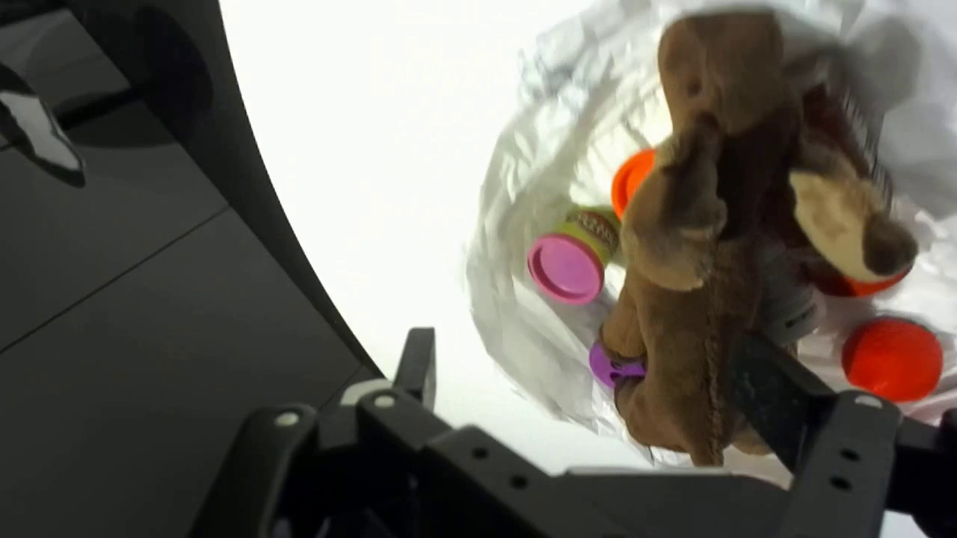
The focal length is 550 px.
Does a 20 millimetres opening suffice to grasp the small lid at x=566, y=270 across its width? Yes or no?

no

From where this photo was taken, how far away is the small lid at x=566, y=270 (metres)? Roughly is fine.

approximately 0.35 metres

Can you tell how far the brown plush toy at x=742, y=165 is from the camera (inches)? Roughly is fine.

approximately 8 inches

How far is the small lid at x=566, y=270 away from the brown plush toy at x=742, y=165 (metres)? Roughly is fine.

approximately 0.15 metres

